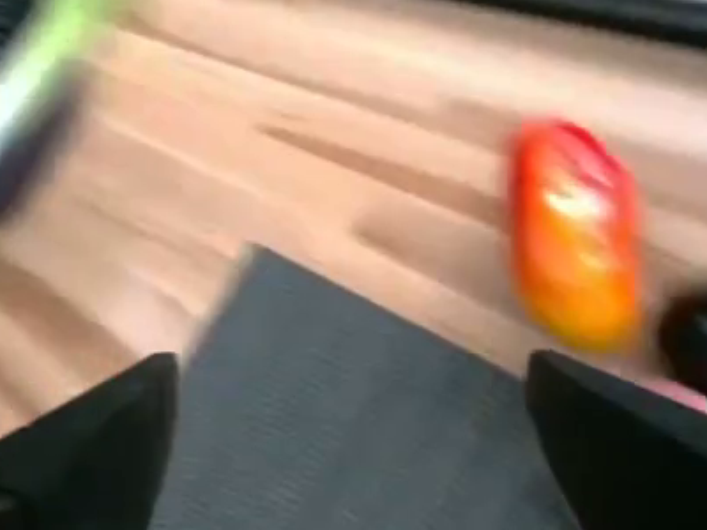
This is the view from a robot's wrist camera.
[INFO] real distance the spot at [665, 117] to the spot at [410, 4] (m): 0.19
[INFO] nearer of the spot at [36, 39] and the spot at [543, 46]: spot at [543, 46]
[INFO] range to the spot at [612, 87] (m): 0.35
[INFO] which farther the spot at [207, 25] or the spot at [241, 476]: spot at [207, 25]
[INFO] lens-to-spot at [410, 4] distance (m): 0.42
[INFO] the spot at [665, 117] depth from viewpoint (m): 0.33
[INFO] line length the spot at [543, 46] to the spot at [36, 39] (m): 0.43
